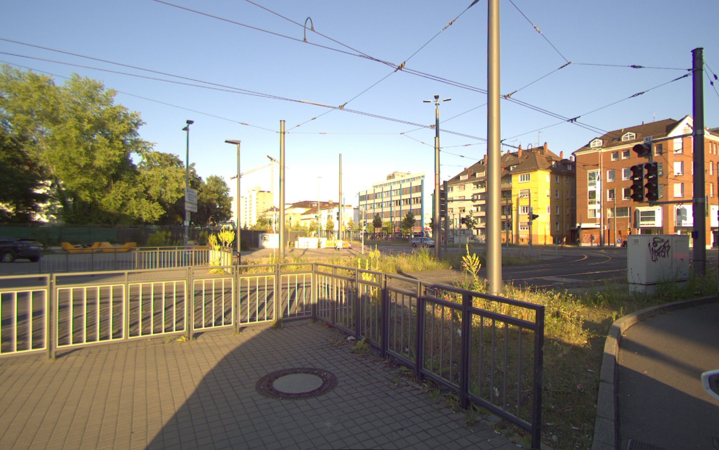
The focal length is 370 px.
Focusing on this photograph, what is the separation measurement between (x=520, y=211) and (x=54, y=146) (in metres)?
80.1

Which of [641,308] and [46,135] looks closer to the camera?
[641,308]

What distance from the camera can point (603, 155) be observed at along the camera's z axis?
65938mm

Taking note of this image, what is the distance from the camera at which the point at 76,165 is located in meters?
45.5

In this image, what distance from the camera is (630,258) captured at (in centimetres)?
852

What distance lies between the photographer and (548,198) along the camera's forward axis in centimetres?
7713

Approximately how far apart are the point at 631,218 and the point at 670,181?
743 cm

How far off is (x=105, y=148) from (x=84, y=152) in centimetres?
288

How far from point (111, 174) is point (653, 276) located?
70.6 m

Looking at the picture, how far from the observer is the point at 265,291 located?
9.33 metres

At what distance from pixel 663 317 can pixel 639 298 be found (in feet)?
4.29

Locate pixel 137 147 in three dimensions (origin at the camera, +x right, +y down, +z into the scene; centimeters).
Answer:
(-3354, -1159, 5518)

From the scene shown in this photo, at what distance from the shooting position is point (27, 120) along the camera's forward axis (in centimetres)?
4164

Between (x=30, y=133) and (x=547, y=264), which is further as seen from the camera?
(x=30, y=133)

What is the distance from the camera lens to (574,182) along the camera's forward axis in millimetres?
68994

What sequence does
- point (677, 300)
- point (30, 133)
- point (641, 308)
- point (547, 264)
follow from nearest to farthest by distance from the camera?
point (641, 308)
point (677, 300)
point (547, 264)
point (30, 133)

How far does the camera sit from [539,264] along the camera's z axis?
17.8m

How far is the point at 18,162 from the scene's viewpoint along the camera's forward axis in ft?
163

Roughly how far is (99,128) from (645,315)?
6055cm

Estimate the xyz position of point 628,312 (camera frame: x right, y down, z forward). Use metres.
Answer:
(4.74, 1.45, 6.56)

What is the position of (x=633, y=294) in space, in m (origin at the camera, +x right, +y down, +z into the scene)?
(6.04, 1.44, 8.23)

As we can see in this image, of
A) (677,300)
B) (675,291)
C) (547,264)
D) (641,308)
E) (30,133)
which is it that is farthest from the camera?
(30,133)

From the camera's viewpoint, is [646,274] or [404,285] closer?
[646,274]
